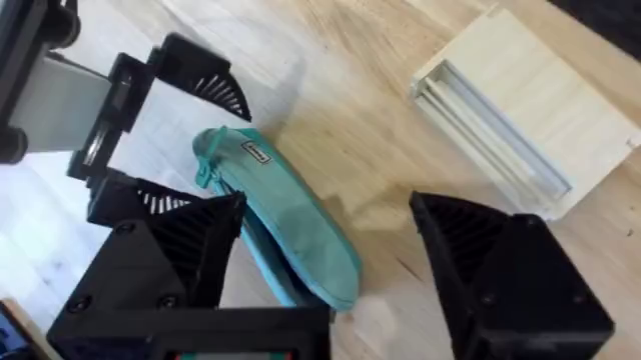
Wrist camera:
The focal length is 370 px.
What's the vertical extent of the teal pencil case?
Roughly 10.4 centimetres
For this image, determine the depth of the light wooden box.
Roughly 33.4 centimetres
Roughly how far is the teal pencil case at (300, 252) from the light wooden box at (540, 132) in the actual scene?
Roughly 24.4 centimetres
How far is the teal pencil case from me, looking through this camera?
Roughly 33.3 centimetres
